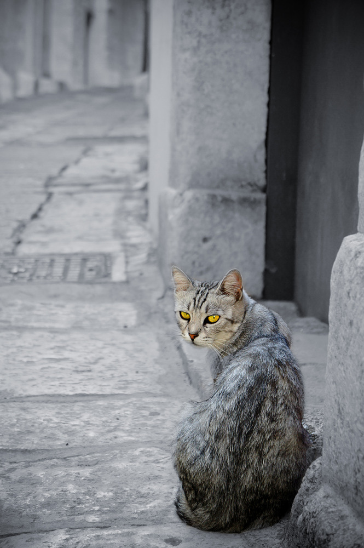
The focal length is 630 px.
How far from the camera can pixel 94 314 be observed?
435 centimetres

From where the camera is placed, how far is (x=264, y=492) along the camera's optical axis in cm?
192

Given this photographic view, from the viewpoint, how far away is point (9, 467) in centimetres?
242

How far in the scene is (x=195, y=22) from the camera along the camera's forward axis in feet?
13.4

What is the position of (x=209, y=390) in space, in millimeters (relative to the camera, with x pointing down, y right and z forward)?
(526, 126, 2857)

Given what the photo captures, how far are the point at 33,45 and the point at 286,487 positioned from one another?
24.5 meters

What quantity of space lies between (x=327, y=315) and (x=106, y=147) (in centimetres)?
785

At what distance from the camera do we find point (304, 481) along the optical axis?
6.10 feet

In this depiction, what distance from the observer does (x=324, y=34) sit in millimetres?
3680

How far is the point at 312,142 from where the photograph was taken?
3914 mm

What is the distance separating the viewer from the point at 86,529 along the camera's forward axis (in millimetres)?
2045

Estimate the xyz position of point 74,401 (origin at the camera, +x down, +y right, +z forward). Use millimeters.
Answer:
(611, -513, 3023)

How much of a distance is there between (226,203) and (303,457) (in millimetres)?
2485

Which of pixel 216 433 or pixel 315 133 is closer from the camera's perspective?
pixel 216 433

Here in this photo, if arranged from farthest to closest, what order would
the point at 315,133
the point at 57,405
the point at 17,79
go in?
the point at 17,79
the point at 315,133
the point at 57,405

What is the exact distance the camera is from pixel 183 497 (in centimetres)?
205

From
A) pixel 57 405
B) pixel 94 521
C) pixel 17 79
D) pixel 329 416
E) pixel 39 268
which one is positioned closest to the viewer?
pixel 329 416

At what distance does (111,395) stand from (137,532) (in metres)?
1.12

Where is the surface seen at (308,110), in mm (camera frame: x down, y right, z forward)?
(-1028, 799, 3977)

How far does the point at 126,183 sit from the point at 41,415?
5769mm

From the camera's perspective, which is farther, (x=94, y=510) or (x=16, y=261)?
(x=16, y=261)

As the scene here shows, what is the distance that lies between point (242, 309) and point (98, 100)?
18971mm

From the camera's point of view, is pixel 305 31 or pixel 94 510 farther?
pixel 305 31
